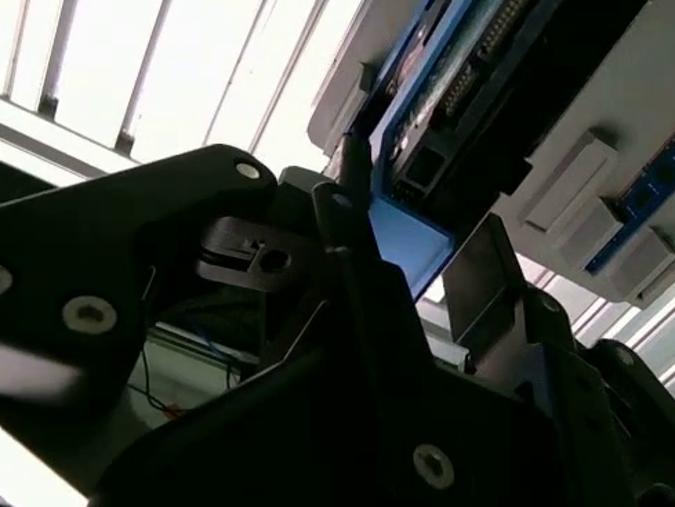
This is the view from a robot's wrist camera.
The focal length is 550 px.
### From where this photo was taken, how far away is the point at [330, 127]?
0.261 m

### Guess how far the point at [174, 112] is from the lens.
0.276 m

### Depth reading at the point at [599, 125]?
0.248 m

### Guess how far the point at [500, 261] is from the lens.
0.126 m

### Give the depth of the point at [499, 93] relative to the camera.
0.104 m

